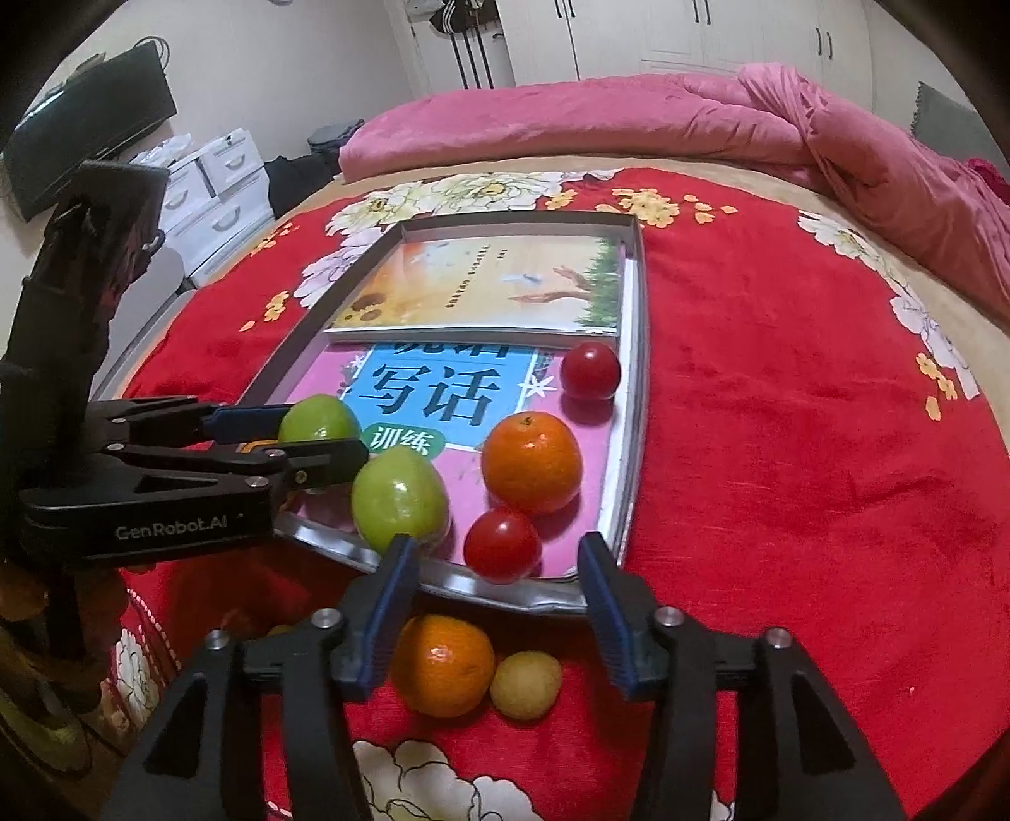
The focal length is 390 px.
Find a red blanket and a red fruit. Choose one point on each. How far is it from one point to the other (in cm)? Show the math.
Red blanket: at (825, 472), depth ≈ 14.1 cm
Red fruit: at (503, 540), depth ≈ 13.1 cm
Offset in the image plane ≈ 16.1 cm
Depth offset = 14.1 - 13.1 = 1.0 cm
Total distance = √(offset in the image plane² + depth offset²) = √(16.1² + 1.0²) = 16.1 cm
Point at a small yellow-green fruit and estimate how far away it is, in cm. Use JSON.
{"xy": [528, 679], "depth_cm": 11.3}
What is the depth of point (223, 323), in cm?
32.9
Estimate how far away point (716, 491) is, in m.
0.150
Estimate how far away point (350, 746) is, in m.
0.046
